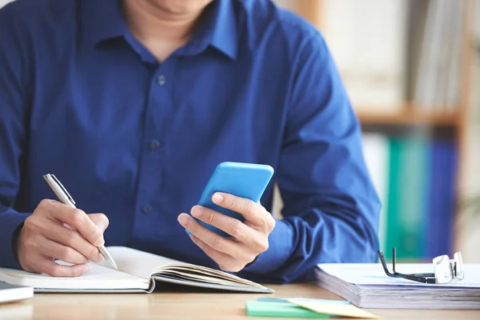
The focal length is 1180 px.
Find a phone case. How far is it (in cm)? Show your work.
Position in the image: (235, 186)
Opposite edges: (187, 231), (267, 165)
Size in the image = √((267 - 187)² + (231 - 165)²) = 104 px
Actual size ≈ 11.5 cm
Distance from the camera = focal length × actual size / size in the image = 1180 × 11.5 / 104 = 130.5 cm
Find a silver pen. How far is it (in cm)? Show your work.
Position in the image: (72, 204)
Opposite edges: (47, 174), (117, 268)
Size in the image = √((117 - 47)² + (268 - 174)²) = 117 px
Actual size ≈ 13.7 cm
Distance from the camera = focal length × actual size / size in the image = 1180 × 13.7 / 117 = 138.2 cm
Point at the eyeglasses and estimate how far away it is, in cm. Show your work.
Position in the image: (440, 270)
Opposite edges: (383, 269), (462, 270)
Size in the image = √((462 - 383)² + (270 - 269)²) = 79 px
Actual size ≈ 9.0 cm
Distance from the camera = focal length × actual size / size in the image = 1180 × 9.0 / 79 = 134.4 cm
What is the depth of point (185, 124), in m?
1.69
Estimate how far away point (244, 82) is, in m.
1.71
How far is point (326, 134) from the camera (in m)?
1.69
